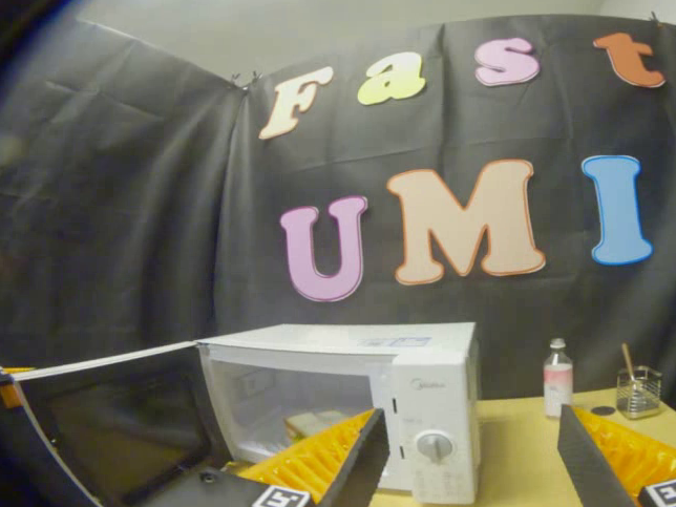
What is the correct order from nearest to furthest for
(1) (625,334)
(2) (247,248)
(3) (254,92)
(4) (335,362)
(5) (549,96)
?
(4) (335,362), (1) (625,334), (5) (549,96), (2) (247,248), (3) (254,92)

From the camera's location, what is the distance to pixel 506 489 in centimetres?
31.6

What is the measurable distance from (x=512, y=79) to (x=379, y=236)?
0.62 m

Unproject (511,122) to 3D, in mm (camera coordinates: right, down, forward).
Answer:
(407, -394, 718)

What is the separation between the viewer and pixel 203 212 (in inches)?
45.00

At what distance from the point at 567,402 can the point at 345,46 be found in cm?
142.5

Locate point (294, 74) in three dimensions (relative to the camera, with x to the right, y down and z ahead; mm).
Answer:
(-246, -776, 1153)

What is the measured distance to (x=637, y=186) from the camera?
0.55m

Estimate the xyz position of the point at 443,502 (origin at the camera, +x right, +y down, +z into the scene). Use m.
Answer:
(0.094, 0.359, 0.306)

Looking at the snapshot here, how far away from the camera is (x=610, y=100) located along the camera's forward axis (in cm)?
58.5

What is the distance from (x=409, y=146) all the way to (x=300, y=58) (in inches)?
30.15

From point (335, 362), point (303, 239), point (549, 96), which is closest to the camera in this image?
point (335, 362)

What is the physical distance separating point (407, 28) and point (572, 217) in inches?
37.38

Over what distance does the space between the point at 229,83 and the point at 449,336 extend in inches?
55.43

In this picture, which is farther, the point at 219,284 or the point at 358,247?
the point at 219,284

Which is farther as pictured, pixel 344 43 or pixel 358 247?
pixel 344 43

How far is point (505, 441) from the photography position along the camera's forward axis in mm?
464

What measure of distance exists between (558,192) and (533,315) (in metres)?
0.34

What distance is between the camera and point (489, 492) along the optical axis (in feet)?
1.05

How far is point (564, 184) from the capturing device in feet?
2.10

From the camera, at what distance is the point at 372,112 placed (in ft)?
3.06

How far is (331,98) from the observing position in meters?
1.02

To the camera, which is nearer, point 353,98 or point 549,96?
point 549,96
